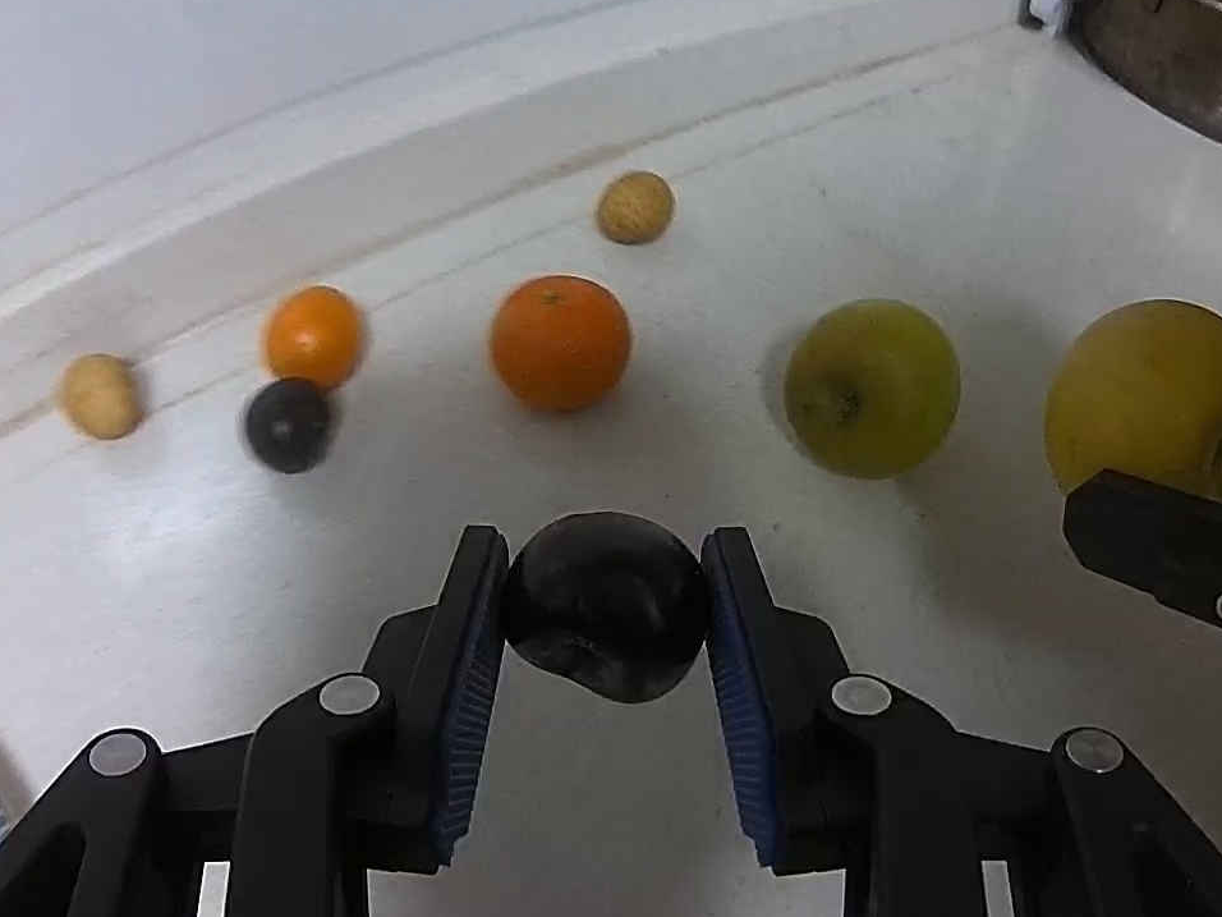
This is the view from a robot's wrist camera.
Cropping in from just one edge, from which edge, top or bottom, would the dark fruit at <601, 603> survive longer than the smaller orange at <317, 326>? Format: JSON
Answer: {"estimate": "top"}
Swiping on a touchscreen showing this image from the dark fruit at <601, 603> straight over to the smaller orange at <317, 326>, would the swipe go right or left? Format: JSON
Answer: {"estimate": "left"}
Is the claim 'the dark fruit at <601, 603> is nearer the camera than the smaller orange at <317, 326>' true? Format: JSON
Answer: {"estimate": "yes"}
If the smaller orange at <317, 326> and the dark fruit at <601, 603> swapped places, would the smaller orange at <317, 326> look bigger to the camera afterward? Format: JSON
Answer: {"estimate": "yes"}
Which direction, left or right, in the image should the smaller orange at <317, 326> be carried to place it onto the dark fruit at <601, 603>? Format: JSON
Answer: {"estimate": "right"}
